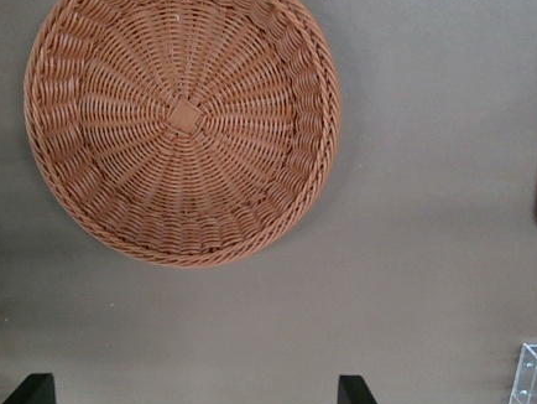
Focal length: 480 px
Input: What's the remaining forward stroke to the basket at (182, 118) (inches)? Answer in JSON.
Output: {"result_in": 13.4}
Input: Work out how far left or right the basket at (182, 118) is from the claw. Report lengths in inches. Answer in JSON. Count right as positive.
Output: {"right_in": -1.6}
